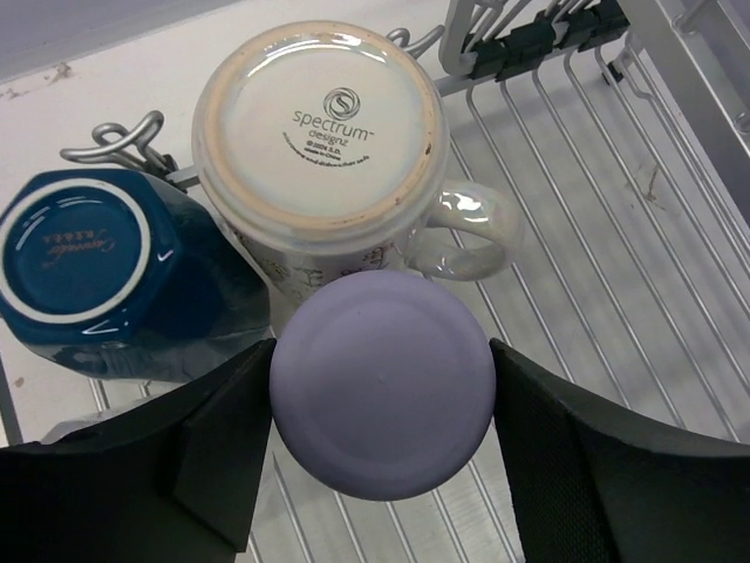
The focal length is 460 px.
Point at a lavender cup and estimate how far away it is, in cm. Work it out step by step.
Pixel: (381, 375)
Edge pixels: (302, 304), (463, 466)
Size in pixels = sqrt((463 - 302)^2 + (466 - 304)^2) = 228 px
Physical size: about 6.0 cm
Depth = focal length * physical size / size in pixels = 460 * 6.0 / 228 = 12.1 cm
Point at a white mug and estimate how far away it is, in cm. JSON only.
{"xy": [318, 123], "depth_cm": 15.0}
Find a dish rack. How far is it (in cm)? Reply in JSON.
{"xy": [609, 235], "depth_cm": 32.1}
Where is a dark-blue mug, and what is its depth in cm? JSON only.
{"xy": [88, 270], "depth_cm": 13.9}
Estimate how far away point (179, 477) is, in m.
0.078
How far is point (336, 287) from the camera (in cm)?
12.8
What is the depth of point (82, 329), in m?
0.135
